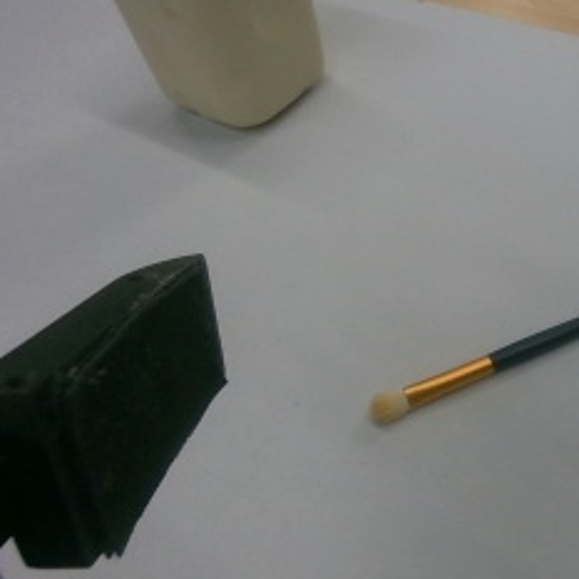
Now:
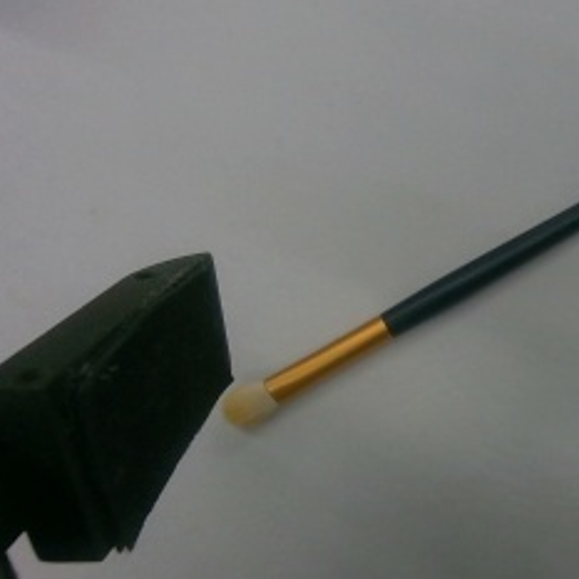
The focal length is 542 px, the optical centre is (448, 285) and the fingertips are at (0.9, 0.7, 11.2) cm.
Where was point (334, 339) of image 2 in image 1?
[454, 366]
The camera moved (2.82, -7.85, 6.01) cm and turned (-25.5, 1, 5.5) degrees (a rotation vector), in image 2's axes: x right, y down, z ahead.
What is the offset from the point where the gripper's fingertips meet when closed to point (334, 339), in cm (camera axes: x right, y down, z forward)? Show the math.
In image 1: (454, 366)
Lens distortion: small
Without the rotation = (454, 366) rotated by (25.5, -1, -5.5) degrees = (440, 119)
Parallax in y = 119 - 339 = -220 px
Pixels from centre = 119 - 285 = -166 px
Depth = (focal length * move down - pixels from centre * move ahead) / parallax = (542 * (-7.85) - (-166) * 6.01) / (-220) = (-4254.7 - (-997.66)) / (-220) = -3257.04 / (-220) = 14.8 cm
Right of the camera = (x - centre x) * depth / focal length = (334 - 448) * 14.8 / 542 = -3.1 cm
Down from the camera = (y - centre y) * depth / focal length = (339 - 285) * 14.8 / 542 = 1.5 cm
From the fingertips = (right, down, depth) - fingertips = (-3.1, 1.5, 14.8) - (0.9, 0.7, 11.2) = (-4.0, 0.8, 3.6) cm
Would the fingertips close on that exact spot? no
